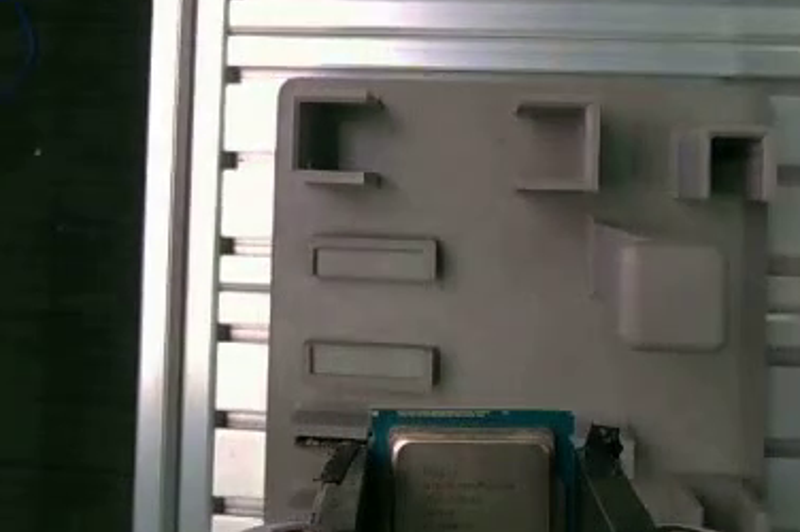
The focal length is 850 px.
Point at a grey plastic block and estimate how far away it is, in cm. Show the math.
Pixel: (662, 286)
Endpoints: (657, 239), (657, 350)
Apparent span = 350 - 239 = 111 px
Physical span ≈ 3.0 cm
Depth = focal length × physical span / apparent span = 850 × 3.0 / 111 = 23.0 cm
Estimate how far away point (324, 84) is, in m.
0.384
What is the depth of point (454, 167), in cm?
37.8
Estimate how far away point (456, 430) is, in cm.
15.3
